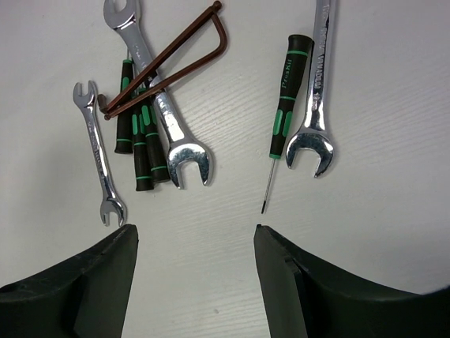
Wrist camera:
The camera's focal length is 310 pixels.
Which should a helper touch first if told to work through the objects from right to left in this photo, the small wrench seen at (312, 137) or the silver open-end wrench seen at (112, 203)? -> the small wrench
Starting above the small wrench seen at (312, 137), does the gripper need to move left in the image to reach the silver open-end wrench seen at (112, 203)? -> yes
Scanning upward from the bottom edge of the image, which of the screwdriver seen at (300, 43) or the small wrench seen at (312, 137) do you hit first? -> the small wrench
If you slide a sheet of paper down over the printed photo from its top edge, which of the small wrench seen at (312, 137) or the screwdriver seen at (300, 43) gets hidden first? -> the screwdriver
